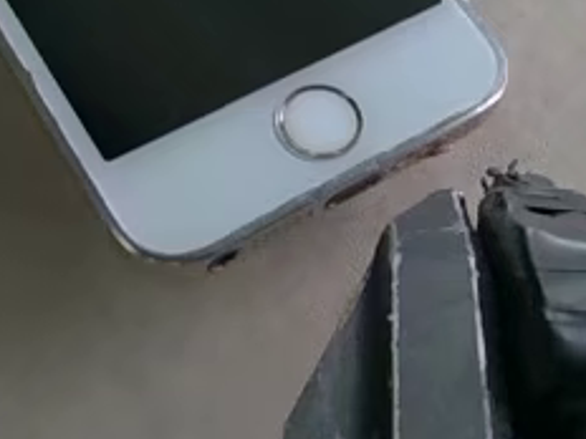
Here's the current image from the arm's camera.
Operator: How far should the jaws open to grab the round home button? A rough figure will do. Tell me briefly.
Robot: About 11 millimeters.
